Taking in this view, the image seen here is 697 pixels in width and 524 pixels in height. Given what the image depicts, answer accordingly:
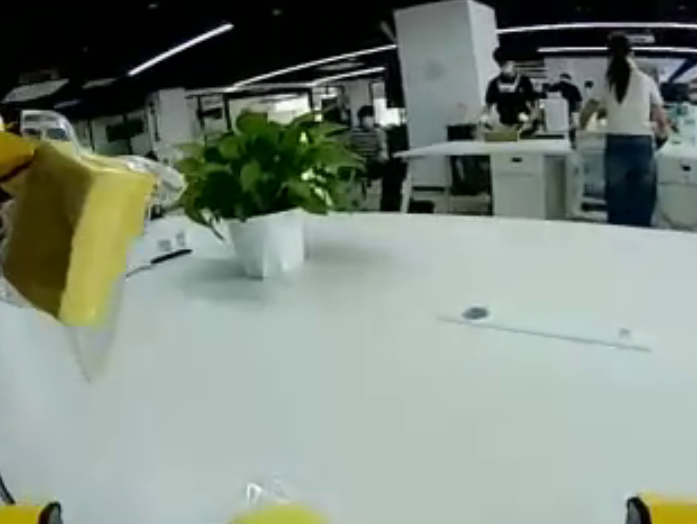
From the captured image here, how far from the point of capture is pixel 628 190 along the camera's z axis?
2.414 meters

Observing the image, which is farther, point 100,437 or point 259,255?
point 259,255

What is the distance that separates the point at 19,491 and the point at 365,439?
0.373 meters

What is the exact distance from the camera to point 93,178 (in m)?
0.198

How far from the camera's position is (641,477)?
0.303m

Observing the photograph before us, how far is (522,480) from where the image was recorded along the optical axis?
336 mm

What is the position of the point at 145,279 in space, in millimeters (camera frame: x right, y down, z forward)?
(-487, 37, 1061)

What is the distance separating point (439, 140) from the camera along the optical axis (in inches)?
227.10

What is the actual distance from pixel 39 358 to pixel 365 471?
0.639 metres

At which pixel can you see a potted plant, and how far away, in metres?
(264,196), 0.865 metres

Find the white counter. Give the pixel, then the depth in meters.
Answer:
[612,444], 0.350 meters

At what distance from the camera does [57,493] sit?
0.364 m

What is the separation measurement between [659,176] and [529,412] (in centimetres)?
284.9

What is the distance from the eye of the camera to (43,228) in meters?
0.206

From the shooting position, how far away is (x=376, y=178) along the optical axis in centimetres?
501.9

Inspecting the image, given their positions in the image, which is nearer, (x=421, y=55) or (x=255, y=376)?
(x=255, y=376)

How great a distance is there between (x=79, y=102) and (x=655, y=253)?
269.63 inches

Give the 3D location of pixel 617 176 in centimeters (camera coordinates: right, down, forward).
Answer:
(156.7, -52.7, 243.0)

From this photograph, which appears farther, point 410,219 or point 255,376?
point 410,219
